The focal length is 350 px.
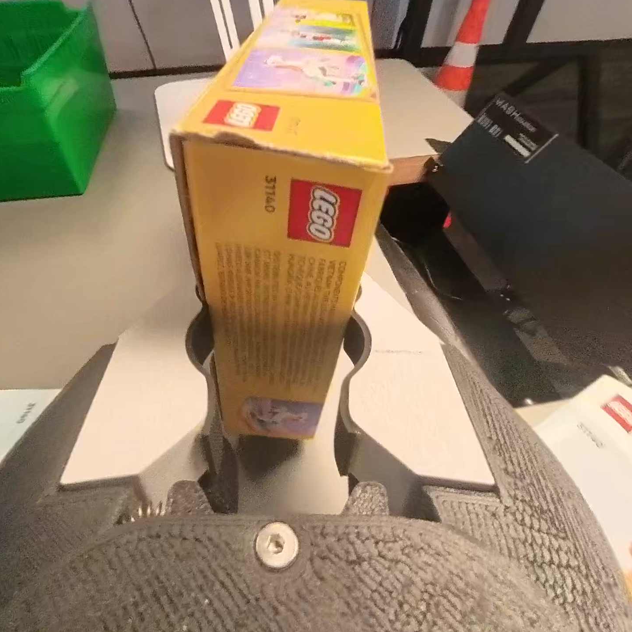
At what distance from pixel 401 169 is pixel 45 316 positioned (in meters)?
0.34

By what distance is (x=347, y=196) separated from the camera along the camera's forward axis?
7.4 centimetres

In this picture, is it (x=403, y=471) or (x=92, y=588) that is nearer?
(x=92, y=588)

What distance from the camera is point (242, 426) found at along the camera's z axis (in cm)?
16.2

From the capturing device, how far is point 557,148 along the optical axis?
0.28m

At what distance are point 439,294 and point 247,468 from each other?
0.844 feet

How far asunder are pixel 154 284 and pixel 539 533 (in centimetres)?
24.1

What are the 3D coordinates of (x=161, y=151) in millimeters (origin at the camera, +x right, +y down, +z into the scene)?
(-164, -173, 345)

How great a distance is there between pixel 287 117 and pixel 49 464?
84 mm

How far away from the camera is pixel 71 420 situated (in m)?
0.07

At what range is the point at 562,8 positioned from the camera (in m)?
2.54

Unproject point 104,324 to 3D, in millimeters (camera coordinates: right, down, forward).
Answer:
(-139, 5, 217)

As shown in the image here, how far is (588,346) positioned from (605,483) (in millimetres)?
93

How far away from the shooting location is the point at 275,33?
122 millimetres

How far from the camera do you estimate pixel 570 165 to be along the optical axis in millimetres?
275

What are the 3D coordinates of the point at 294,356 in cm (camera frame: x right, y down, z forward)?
(-0.8, 1.3, 11.9)

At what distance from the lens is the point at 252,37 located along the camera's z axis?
116mm

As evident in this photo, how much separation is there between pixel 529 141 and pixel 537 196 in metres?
0.05

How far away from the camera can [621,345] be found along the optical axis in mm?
233
